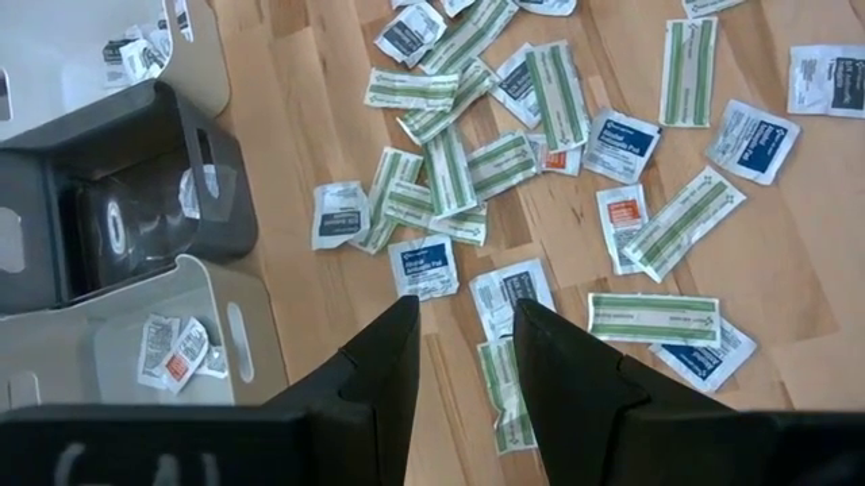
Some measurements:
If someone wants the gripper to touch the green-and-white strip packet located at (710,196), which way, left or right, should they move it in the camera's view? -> Right.
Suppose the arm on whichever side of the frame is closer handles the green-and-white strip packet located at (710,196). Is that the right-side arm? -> Yes.
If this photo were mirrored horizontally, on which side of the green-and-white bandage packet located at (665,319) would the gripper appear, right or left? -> Right.
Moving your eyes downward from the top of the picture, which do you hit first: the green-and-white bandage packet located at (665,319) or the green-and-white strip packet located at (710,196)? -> The green-and-white strip packet.
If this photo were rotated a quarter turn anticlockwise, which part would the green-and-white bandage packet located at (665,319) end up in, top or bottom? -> Top.
